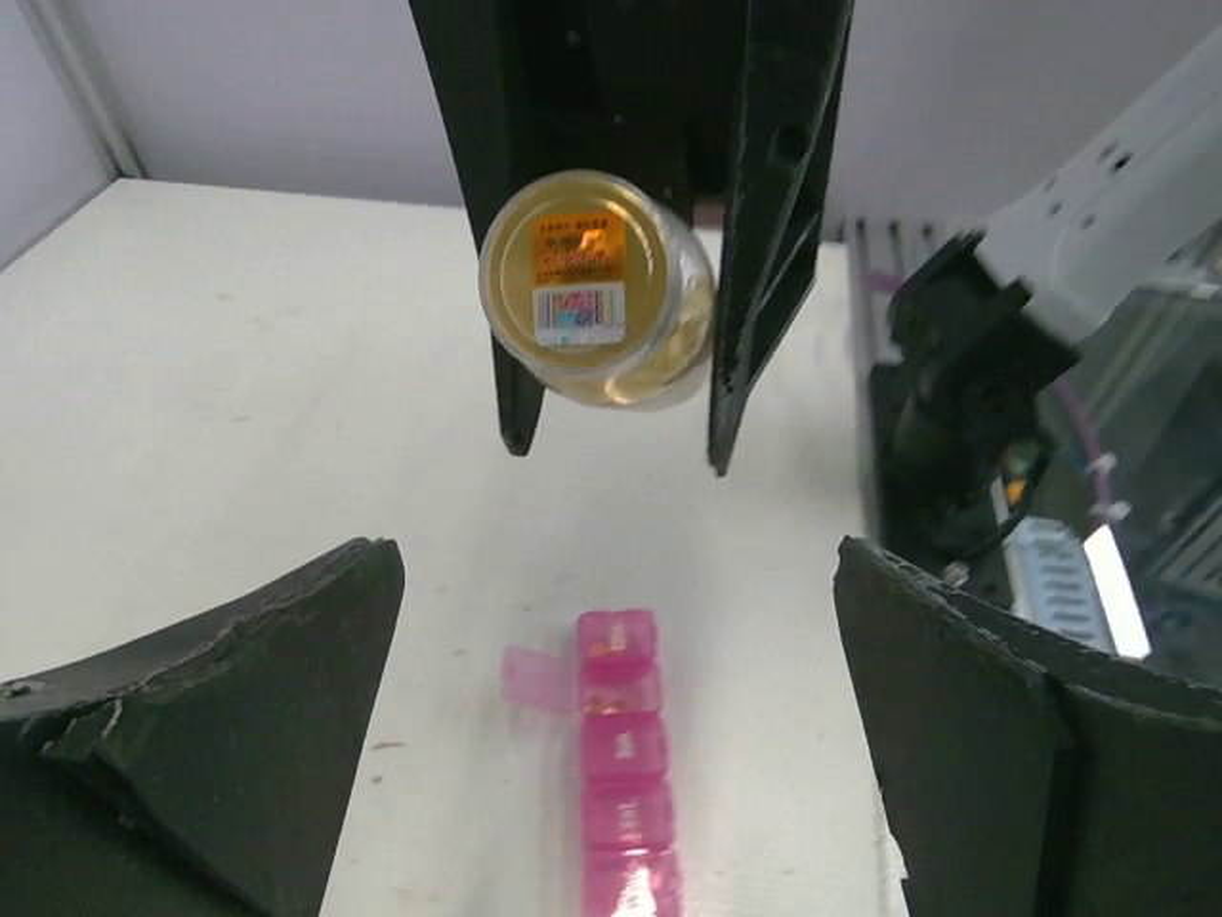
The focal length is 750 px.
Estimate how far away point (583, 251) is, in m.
0.144
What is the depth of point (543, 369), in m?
0.149
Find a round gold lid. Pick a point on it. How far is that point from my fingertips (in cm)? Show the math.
Where the fingertips would meet: pixel (612, 556), depth: about 14.9 cm
Round gold lid: pixel (579, 277), depth: about 14.5 cm
Ahead = object depth - fingertip depth = 14.5 - 14.9 = -0.4 cm
Right of the fingertips: about -0.6 cm
Down from the fingertips: about -5.4 cm
Distance = sqrt(ahead^2 + right^2 + down^2) = sqrt((-0.4)^2 + (-0.6)^2 + (-5.4)^2) = 5.4 cm
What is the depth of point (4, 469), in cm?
47.5
